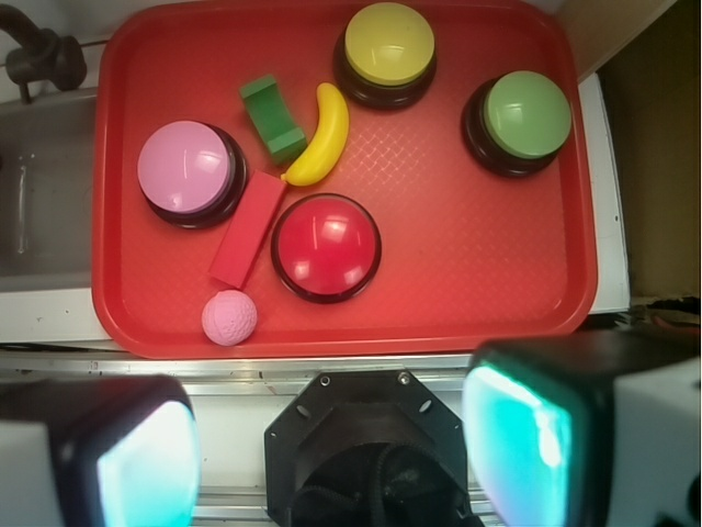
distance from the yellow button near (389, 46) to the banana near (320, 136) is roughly 8.5 cm
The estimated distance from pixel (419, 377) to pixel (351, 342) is 6.0 cm.
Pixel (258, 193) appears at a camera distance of 28.1 cm.
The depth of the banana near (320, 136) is 27.7 cm.
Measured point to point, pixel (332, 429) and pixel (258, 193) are 17.9 cm apart.
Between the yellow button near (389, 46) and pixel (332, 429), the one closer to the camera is pixel (332, 429).
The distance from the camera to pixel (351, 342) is 28.0 cm.
